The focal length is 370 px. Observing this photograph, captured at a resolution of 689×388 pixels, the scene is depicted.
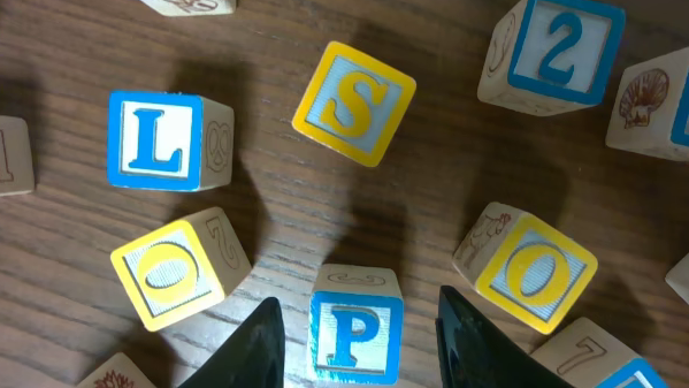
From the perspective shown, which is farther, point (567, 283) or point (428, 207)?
point (428, 207)

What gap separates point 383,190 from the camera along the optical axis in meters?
0.145

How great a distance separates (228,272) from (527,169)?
0.116 meters

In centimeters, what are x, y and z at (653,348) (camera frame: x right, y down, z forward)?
(12.3, 6.1, 14.6)

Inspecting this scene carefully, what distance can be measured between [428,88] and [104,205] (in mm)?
136

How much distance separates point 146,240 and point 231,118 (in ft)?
0.173

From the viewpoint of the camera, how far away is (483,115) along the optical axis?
141 mm

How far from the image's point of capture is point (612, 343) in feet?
0.413

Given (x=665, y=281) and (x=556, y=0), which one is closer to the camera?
(x=556, y=0)

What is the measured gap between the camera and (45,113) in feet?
0.482

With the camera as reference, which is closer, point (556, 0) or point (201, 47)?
point (556, 0)

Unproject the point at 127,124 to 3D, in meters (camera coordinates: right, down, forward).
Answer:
(-0.068, -0.022, 0.116)

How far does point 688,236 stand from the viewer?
0.142 m

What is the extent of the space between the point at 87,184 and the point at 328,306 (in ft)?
0.358

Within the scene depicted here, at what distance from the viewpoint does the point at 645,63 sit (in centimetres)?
12.5

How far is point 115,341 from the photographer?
0.155 metres

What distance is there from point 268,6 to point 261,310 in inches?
4.41

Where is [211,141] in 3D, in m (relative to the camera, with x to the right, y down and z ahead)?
(-0.044, -0.018, 0.123)

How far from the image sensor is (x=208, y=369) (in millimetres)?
64

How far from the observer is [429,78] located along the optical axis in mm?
140

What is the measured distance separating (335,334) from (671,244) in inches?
5.28
